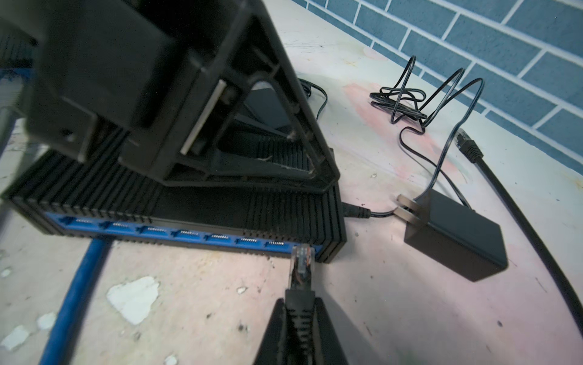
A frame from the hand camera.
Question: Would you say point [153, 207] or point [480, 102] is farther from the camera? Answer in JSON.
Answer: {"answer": "point [480, 102]"}

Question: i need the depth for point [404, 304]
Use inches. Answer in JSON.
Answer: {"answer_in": 4.7}

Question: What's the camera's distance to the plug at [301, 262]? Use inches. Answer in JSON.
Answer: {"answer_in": 3.9}

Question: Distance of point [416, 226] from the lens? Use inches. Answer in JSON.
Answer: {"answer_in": 5.4}

